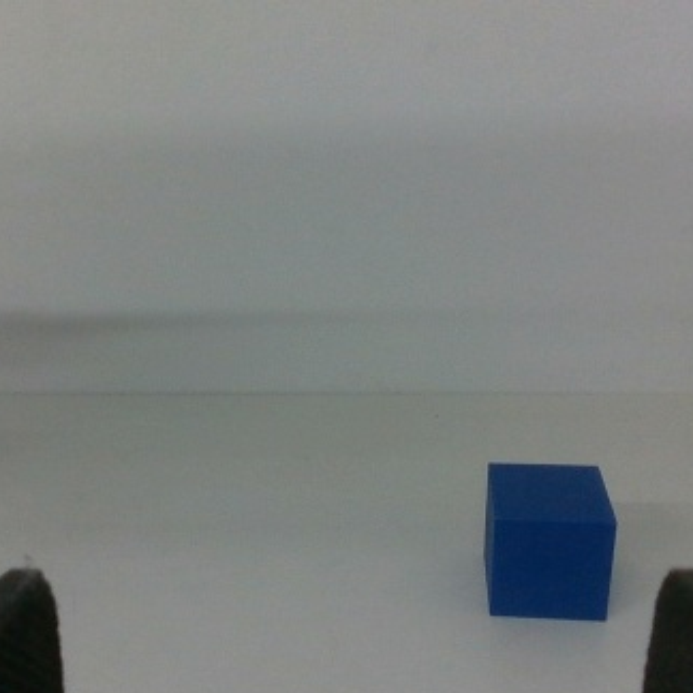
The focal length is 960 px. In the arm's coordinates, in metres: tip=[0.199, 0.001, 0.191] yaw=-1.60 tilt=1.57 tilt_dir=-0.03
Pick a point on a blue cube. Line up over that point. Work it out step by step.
Blue cube: at (550, 542)
Where the gripper would land: below the picture
Error right in the picture ≈ 0.093 m
Error up in the picture ≈ 0.264 m
Picture right, in the arm's axes = (cos(yaw), sin(yaw)) = (cos(-1.60), sin(-1.60)) = (-0.029, -1.000)
Picture up, in the arm's axes = (-sin(yaw), cos(yaw)) = (1.000, -0.029)
Move = error right × picture right + error up × picture up = 0.093 × (-0.029, -1.000) + 0.264 × (1.000, -0.029) = (0.261, -0.101) m
Target = tip + move = (0.199, 0.001) + (0.261, -0.101) = (0.460, -0.100) m
Distance to move = √(0.261² + (-0.101)²) = 0.280 m
Lined up before the move (within 0.02 m)? 0.280 ≥ 0.02, so no
